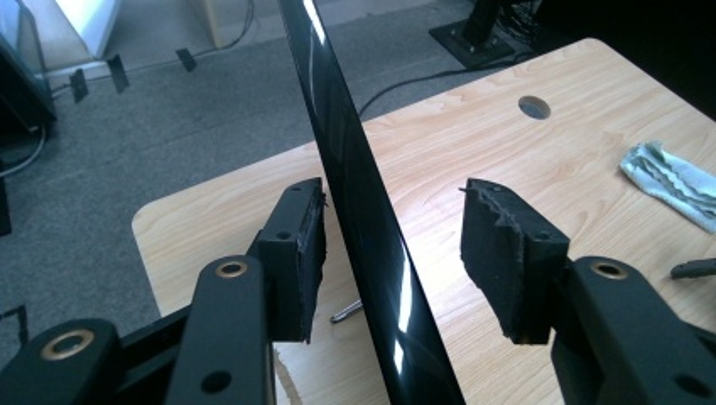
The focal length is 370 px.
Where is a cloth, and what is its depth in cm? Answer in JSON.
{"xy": [667, 178], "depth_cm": 45.7}
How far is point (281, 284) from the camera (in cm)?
7.6
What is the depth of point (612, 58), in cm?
62.8
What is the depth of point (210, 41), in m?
1.525
